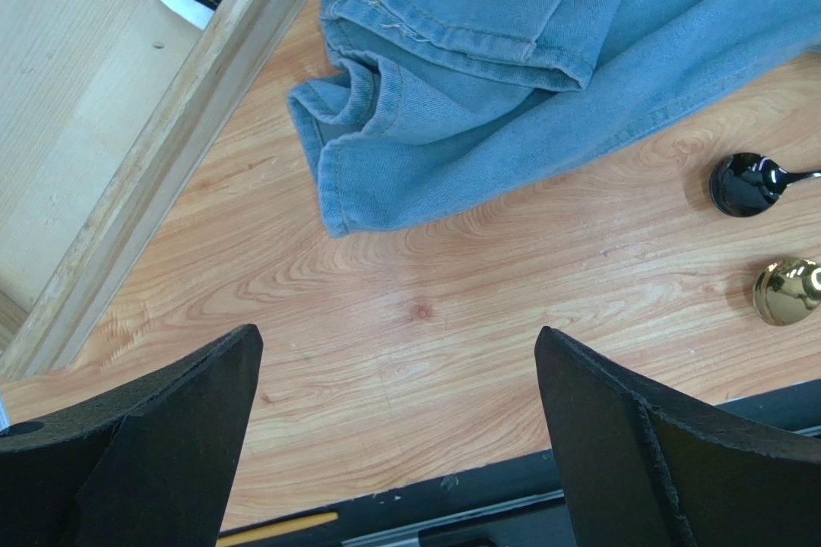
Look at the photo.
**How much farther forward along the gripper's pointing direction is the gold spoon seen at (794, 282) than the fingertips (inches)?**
4.0

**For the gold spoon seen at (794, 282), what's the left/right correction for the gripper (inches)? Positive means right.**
+9.0

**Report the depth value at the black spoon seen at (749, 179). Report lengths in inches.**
11.3

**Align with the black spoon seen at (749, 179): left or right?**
right

